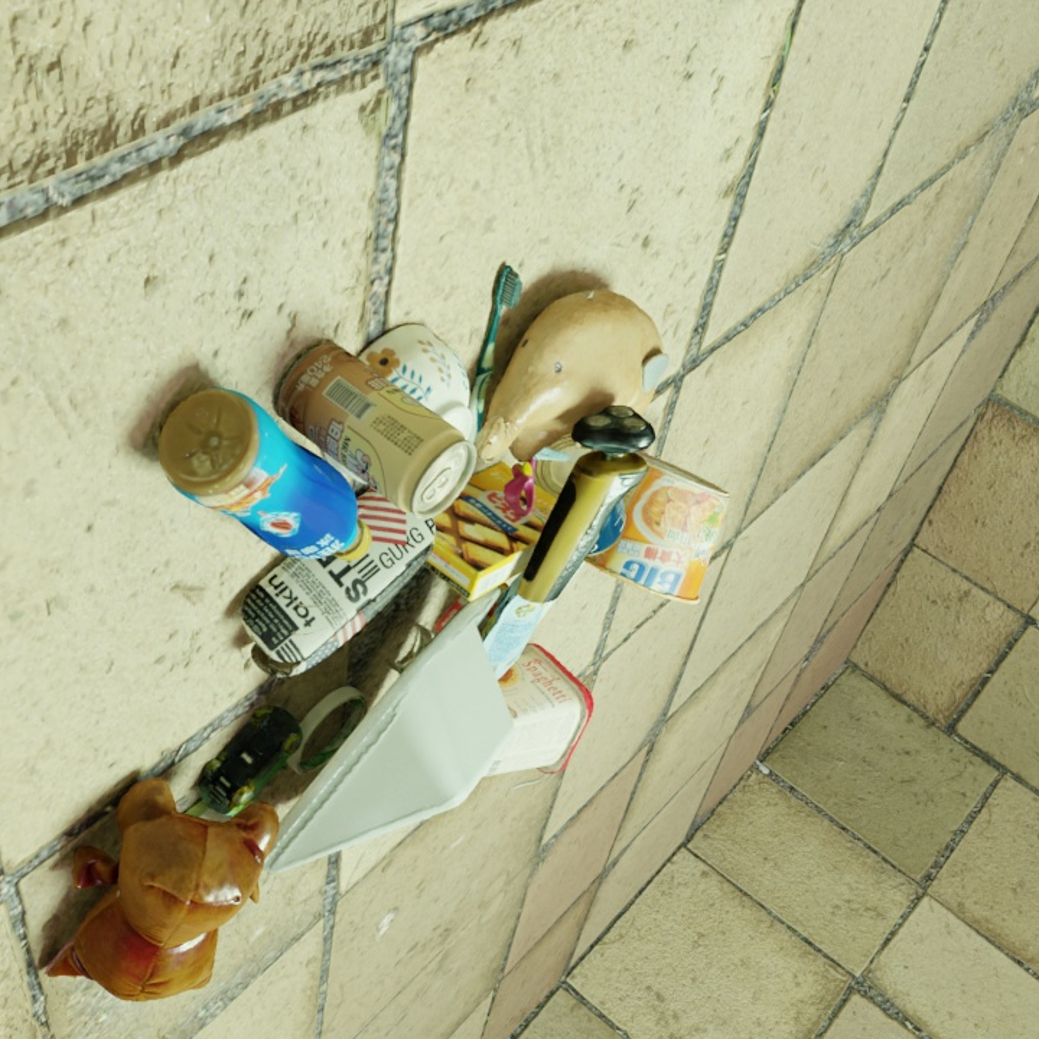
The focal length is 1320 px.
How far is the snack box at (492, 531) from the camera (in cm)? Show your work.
Edge pixels: (534, 474), (441, 576)
True size ≈ 10.9 cm
Apparent size = √((534 − 441)² + (576 − 474)²) = 138 px
Depth = focal length × true size ÷ apparent size = 1320 × 10.9 ÷ 138 = 104.3 cm
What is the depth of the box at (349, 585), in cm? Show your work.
Edge pixels: (256, 663), (430, 518)
True size ≈ 16.3 cm
Apparent size = √((430 − 256)² + (663 − 518)²) = 226 px
Depth = focal length × true size ÷ apparent size = 1320 × 16.3 ÷ 226 = 95.2 cm
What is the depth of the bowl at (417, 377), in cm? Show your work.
Edge pixels: (368, 343), (478, 430)
True size ≈ 9.3 cm
Apparent size = √((478 − 368)² + (430 − 343)²) = 140 px
Depth = focal length × true size ÷ apparent size = 1320 × 9.3 ÷ 140 = 87.7 cm
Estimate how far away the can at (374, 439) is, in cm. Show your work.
Edge pixels: (286, 368), (462, 488)
True size ≈ 12.7 cm
Apparent size = √((462 − 286)² + (488 − 368)²) = 213 px
Depth = focal length × true size ÷ apparent size = 1320 × 12.7 ÷ 213 = 78.7 cm
